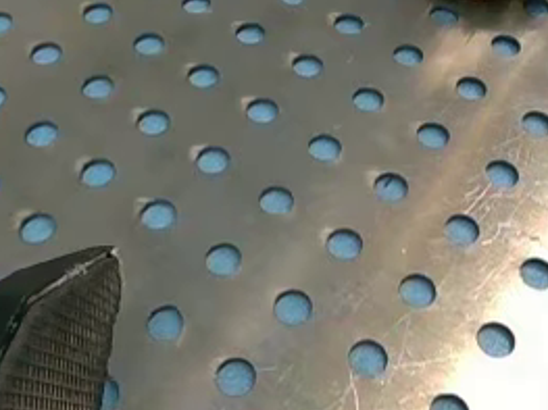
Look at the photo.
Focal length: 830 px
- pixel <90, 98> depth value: 20 cm
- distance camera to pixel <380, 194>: 18 cm
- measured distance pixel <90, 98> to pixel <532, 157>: 10 cm
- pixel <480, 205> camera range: 18 cm
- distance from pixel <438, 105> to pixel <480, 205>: 3 cm
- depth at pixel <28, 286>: 9 cm
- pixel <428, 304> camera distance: 17 cm
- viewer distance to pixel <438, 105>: 19 cm
